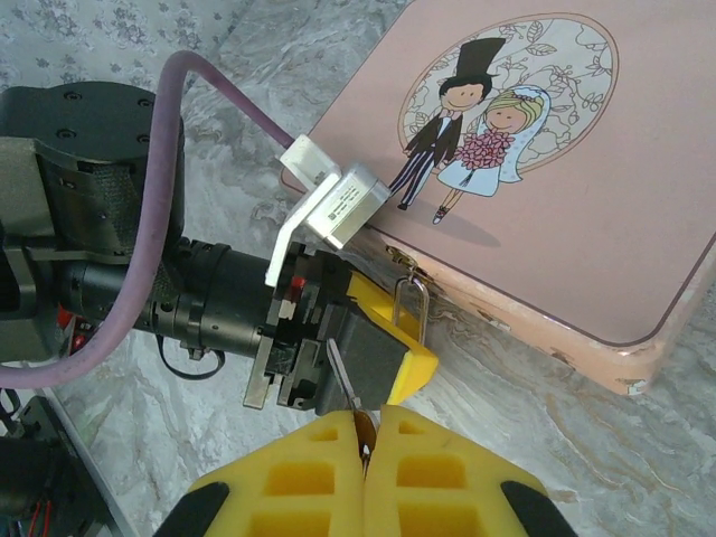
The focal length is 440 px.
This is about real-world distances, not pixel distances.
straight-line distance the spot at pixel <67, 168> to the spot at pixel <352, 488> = 15.2cm
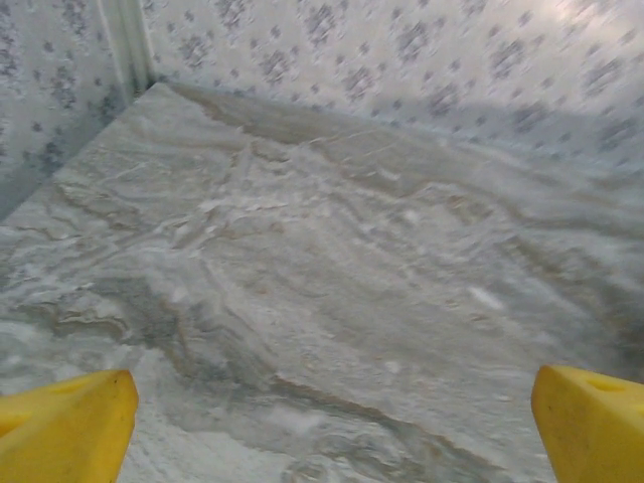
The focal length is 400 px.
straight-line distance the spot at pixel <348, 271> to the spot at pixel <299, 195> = 10.9cm
